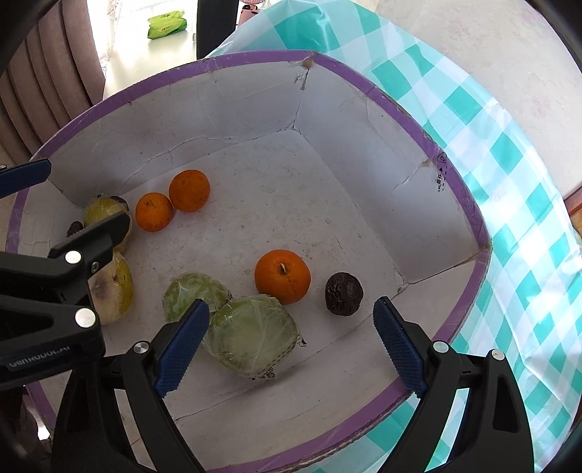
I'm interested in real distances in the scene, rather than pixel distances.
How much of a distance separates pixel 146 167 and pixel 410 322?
26.6 centimetres

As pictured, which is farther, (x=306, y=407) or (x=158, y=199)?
(x=158, y=199)

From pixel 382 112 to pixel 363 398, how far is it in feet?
0.685

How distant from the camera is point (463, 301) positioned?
97mm

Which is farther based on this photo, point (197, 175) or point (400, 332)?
point (197, 175)

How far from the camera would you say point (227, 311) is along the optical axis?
0.136 meters

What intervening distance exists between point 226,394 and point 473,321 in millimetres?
311

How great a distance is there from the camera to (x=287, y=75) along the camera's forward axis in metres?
0.184

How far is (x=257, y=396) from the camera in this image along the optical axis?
0.139 m

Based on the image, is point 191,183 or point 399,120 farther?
point 191,183

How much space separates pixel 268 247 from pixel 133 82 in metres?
0.421

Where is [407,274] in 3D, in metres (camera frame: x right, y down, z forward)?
(0.118, 0.034, 0.207)

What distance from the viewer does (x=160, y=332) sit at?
0.078 m

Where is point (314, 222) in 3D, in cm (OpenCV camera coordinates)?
(2.2, -1.8, 22.4)

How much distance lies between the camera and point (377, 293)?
206mm

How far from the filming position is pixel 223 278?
0.190 meters

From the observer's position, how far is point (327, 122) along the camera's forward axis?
218 mm
